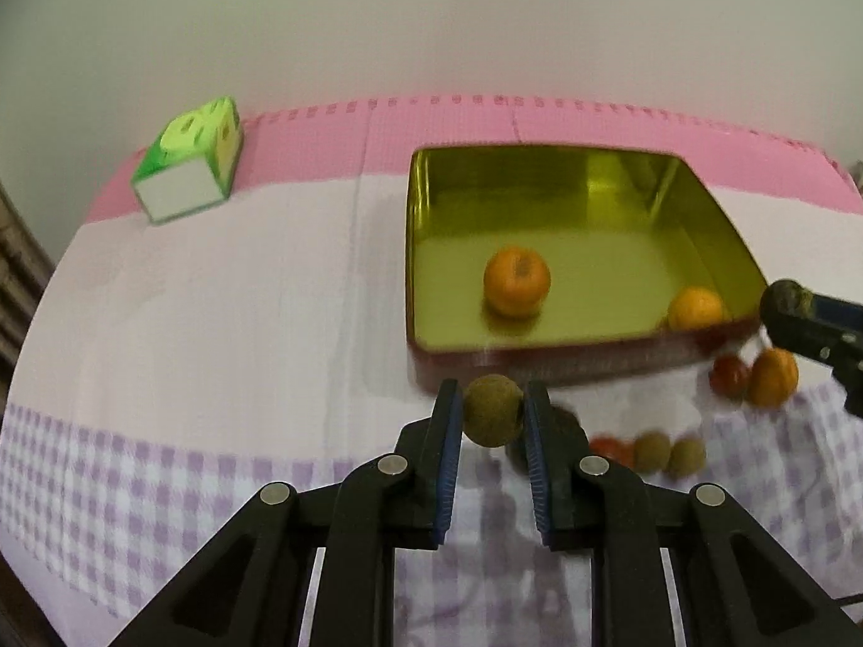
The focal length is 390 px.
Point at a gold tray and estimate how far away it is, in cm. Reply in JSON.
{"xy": [626, 229], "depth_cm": 29.7}
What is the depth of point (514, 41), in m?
0.371
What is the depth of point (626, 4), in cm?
33.5
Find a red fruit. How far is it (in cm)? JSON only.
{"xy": [731, 376], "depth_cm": 20.8}
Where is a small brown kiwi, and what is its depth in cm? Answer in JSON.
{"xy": [493, 413], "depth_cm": 11.9}
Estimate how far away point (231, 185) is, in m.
0.301
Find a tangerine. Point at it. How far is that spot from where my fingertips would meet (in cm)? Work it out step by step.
Where the fingertips would meet: pixel (489, 390), depth ≈ 13.1 cm
Tangerine: pixel (518, 277), depth ≈ 21.7 cm
Ahead = object depth − fingertip depth = 21.7 − 13.1 = 8.6 cm
Right of the fingertips ≈ 1.6 cm
Down from the fingertips ≈ -4.2 cm
Distance = √(ahead² + right² + down²) = √(8.6² + 1.6² + (-4.2)²) = 9.7 cm
